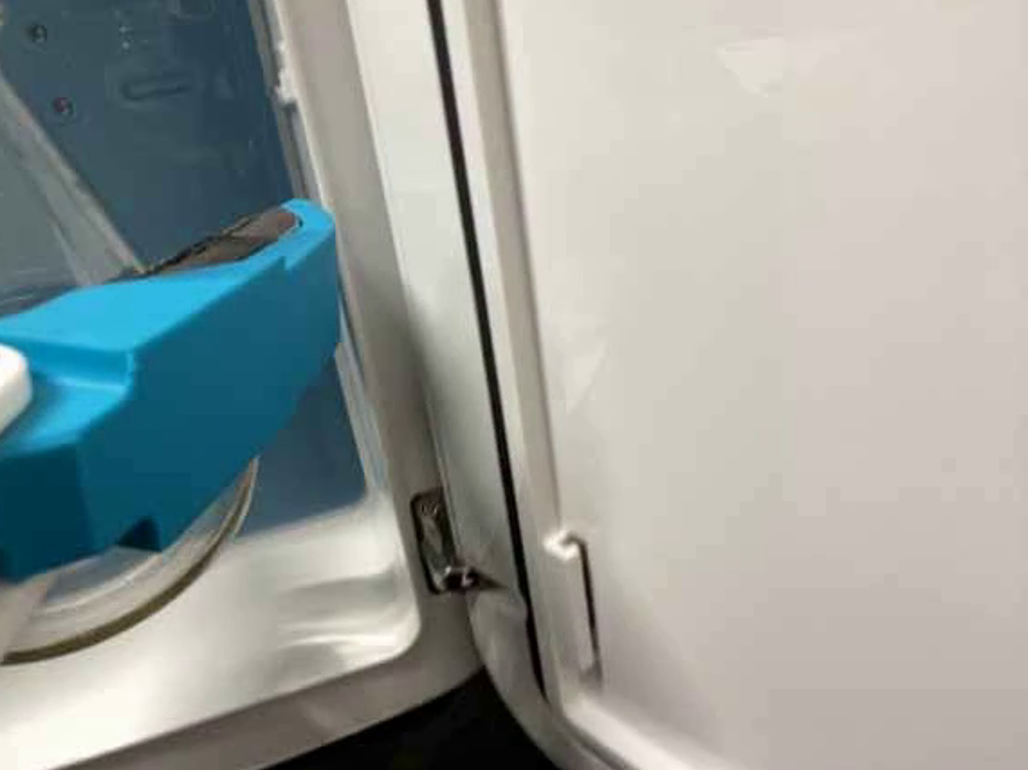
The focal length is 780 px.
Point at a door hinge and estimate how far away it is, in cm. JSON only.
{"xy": [448, 576], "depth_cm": 21.2}
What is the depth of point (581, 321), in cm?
15.1
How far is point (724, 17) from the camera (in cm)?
10.9
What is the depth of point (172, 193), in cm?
36.4
